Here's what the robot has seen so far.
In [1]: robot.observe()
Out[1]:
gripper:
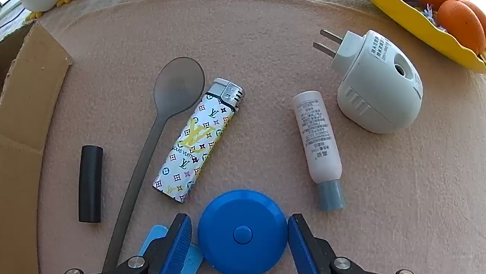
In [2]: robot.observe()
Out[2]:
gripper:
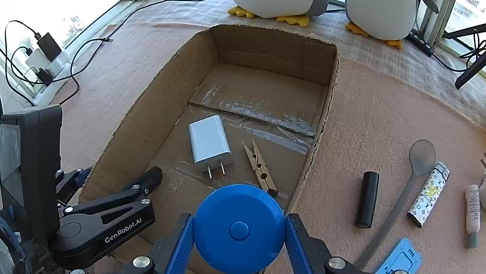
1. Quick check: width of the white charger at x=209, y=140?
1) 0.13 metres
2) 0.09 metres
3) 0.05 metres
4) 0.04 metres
4
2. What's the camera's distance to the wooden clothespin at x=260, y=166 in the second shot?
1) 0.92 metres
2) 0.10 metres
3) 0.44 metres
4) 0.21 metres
4
